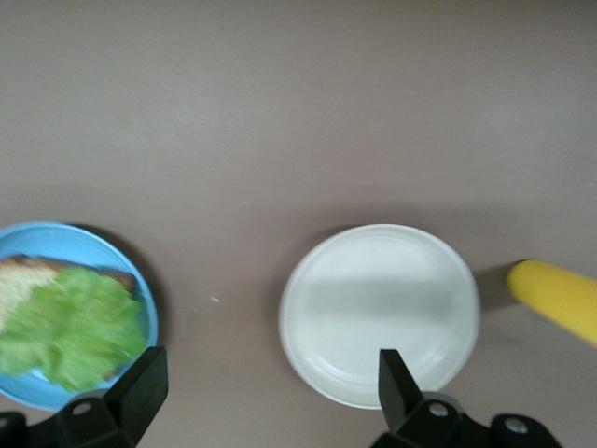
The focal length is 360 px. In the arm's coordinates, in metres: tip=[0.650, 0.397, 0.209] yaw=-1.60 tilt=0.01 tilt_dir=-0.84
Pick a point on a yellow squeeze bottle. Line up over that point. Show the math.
Yellow squeeze bottle: pixel (562, 294)
Going straight down, the gripper lands at: (287, 260)
Offset right in the picture ≈ 0.241 m
Offset up in the picture ≈ -0.020 m
Picture right, in the arm's axes = (cos(yaw), sin(yaw)) = (cos(-1.60), sin(-1.60)) = (-0.029, -1.000)
Picture up, in the arm's axes = (-sin(yaw), cos(yaw)) = (1.000, -0.029)
Move = offset right · picture right + offset up · picture up = 0.241 · (-0.029, -1.000) + (-0.020) · (1.000, -0.029) = (-0.027, -0.240) m
New position = tip + move = (0.650, 0.397) + (-0.027, -0.240) = (0.623, 0.157) m
Length of the move = √((-0.027)² + (-0.240)²) = 0.242 m
Lined up already (within 0.02 m)? 0.242 ≥ 0.02, so no
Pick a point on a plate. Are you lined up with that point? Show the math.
Plate: pixel (380, 287)
Going straight down, the gripper lands at: (287, 260)
Offset right in the picture ≈ 0.096 m
Offset up in the picture ≈ -0.028 m
Picture right, in the arm's axes = (cos(yaw), sin(yaw)) = (cos(-1.60), sin(-1.60)) = (-0.029, -1.000)
Picture up, in the arm's axes = (-sin(yaw), cos(yaw)) = (1.000, -0.029)
Move = offset right · picture right + offset up · picture up = 0.096 · (-0.029, -1.000) + (-0.028) · (1.000, -0.029) = (-0.031, -0.095) m
New position = tip + move = (0.650, 0.397) + (-0.031, -0.095) = (0.619, 0.302) m
Length of the move = √((-0.031)² + (-0.095)²) = 0.100 m
Lined up (within 0.02 m)? 0.100 ≥ 0.02, so no
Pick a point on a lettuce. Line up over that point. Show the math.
Lettuce: pixel (76, 330)
Going straight down, the gripper lands at: (287, 260)
Offset right in the picture ≈ -0.201 m
Offset up in the picture ≈ -0.057 m
Picture right, in the arm's axes = (cos(yaw), sin(yaw)) = (cos(-1.60), sin(-1.60)) = (-0.029, -1.000)
Picture up, in the arm's axes = (-sin(yaw), cos(yaw)) = (1.000, -0.029)
Move = offset right · picture right + offset up · picture up = -0.201 · (-0.029, -1.000) + (-0.057) · (1.000, -0.029) = (-0.051, 0.203) m
New position = tip + move = (0.650, 0.397) + (-0.051, 0.203) = (0.599, 0.600) m
Length of the move = √((-0.051)² + 0.203²) = 0.209 m
Lined up already (within 0.02 m)? 0.209 ≥ 0.02, so no
